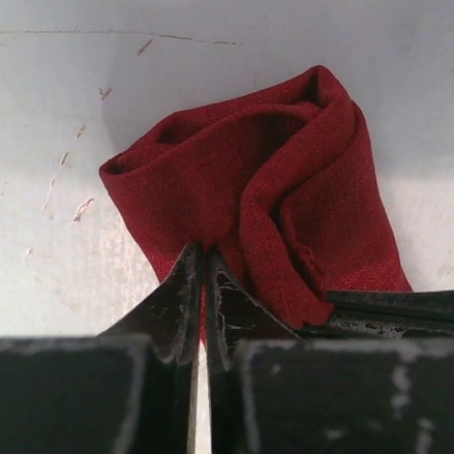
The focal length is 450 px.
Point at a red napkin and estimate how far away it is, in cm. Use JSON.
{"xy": [245, 177], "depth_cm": 13.7}
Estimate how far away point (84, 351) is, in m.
0.03
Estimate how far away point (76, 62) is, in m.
0.14
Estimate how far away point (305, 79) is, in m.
0.14
